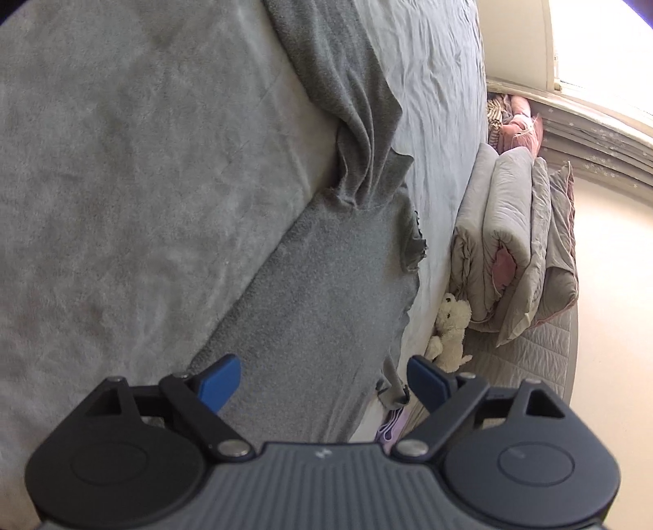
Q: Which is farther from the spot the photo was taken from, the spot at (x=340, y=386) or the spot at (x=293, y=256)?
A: It's the spot at (x=340, y=386).
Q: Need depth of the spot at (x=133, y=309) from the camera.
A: Its depth is about 12.6 centimetres.
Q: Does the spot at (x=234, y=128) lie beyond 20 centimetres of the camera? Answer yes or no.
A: no
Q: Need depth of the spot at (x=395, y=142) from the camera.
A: Looks like 33.2 centimetres.
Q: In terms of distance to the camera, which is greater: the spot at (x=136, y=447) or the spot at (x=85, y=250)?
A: It's the spot at (x=85, y=250).
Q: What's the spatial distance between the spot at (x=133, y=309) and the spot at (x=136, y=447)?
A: Around 9.1 centimetres, point to point.
